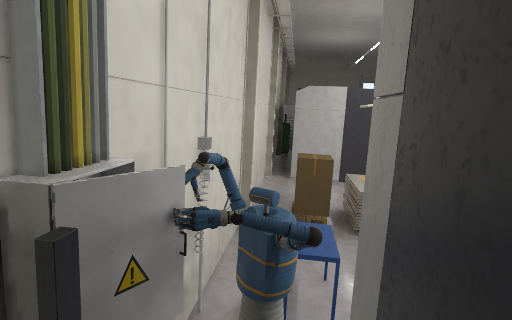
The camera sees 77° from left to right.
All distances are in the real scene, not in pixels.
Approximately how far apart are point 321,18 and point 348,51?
760.8 centimetres

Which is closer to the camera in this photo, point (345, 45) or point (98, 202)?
point (98, 202)

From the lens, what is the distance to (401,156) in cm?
100.7

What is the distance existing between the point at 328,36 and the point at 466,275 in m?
17.626

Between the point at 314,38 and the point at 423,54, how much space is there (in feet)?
58.019

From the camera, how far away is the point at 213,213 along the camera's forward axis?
1.669 meters

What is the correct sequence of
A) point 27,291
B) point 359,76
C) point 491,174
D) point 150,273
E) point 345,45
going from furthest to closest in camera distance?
point 359,76, point 345,45, point 150,273, point 27,291, point 491,174

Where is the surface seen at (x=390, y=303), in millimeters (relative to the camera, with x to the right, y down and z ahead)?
(418, 446, 1010)

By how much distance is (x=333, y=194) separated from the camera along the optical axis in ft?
32.661

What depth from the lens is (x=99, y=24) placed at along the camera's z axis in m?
1.643

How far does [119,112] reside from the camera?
2.053 meters

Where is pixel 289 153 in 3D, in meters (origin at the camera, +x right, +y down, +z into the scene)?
(1.942, -0.377, 18.833)

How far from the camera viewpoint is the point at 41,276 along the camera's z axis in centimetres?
89.3

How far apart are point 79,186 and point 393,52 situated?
1.304 metres

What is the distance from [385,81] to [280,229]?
2.862ft

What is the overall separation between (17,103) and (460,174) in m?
1.514

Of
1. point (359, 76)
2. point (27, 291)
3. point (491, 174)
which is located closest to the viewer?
point (491, 174)

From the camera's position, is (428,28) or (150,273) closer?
(428,28)

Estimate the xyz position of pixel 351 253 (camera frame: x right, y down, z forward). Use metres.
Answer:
(1.714, 1.678, 5.830)

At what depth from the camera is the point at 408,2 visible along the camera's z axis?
1.048m

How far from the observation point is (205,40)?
146.36 inches

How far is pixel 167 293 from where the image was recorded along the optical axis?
1759mm

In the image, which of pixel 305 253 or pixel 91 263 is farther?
pixel 305 253
